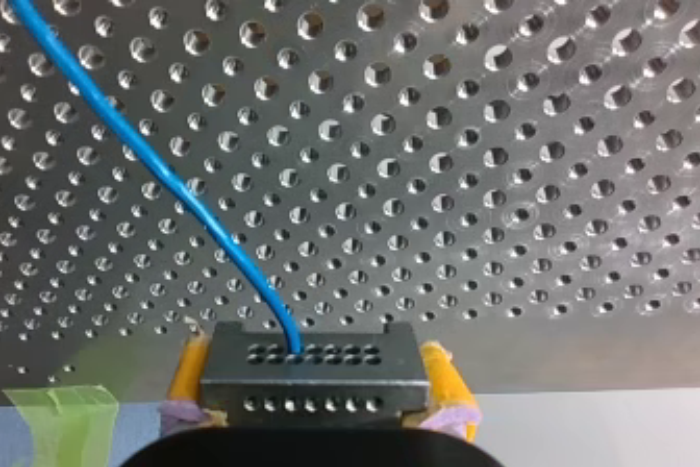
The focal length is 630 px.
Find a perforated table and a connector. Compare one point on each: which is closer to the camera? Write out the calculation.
Perforated table: pixel (507, 157), depth: about 23.9 cm
Connector: pixel (311, 392), depth: about 11.2 cm
Compare the depths: 11.2 < 23.9
Closer: connector
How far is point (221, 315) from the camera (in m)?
0.322
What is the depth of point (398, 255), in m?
0.280
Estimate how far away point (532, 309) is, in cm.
29.6
